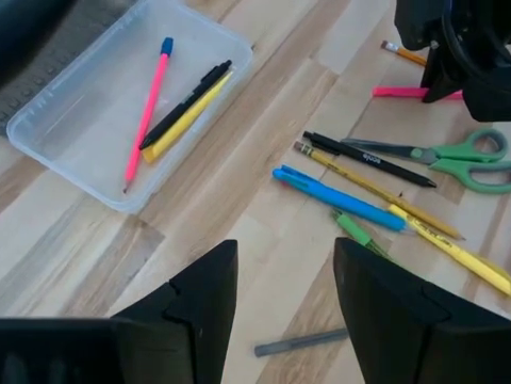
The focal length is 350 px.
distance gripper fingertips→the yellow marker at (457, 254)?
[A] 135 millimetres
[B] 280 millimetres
B
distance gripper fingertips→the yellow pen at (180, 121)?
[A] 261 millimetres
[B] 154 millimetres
A
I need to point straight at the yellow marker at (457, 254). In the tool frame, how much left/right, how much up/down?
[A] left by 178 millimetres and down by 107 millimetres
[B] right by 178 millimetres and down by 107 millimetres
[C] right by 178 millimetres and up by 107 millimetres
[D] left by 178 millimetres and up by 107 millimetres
B
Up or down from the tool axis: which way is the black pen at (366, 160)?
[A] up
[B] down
B
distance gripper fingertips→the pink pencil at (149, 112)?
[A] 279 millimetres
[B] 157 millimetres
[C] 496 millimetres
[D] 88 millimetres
A
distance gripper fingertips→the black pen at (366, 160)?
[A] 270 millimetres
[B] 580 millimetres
A
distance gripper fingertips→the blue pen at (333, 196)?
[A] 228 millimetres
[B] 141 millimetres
A
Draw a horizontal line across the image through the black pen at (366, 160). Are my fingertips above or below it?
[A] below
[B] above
A
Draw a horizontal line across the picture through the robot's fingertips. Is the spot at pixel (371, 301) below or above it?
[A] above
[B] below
B
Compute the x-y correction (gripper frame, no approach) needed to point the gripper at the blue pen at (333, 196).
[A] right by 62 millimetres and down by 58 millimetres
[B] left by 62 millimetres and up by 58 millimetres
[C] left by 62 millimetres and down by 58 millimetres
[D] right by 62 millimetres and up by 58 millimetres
A
